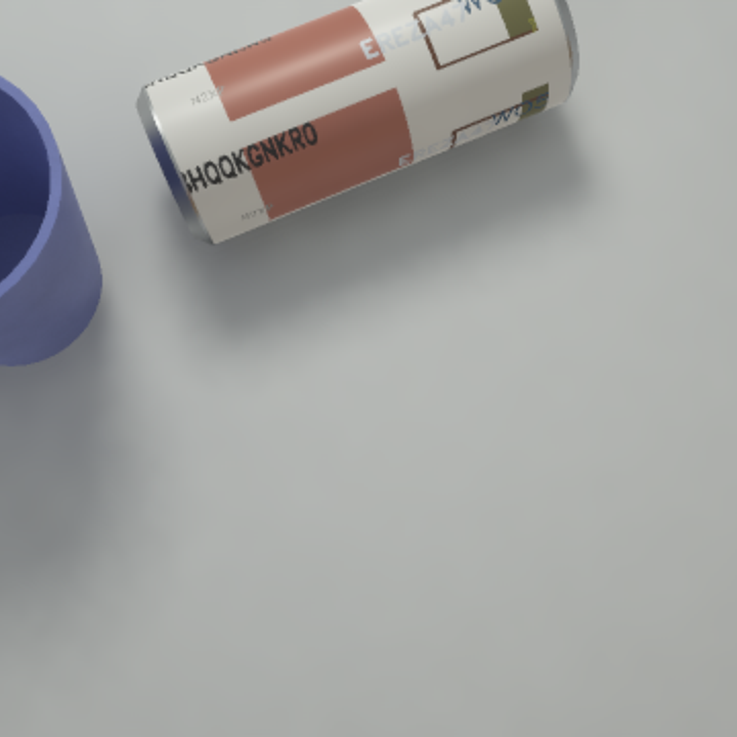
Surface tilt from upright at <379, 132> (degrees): 34
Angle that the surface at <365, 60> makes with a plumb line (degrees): 81
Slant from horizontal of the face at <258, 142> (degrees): 32
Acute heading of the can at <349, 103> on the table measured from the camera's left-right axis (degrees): 23
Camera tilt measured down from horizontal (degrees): 75
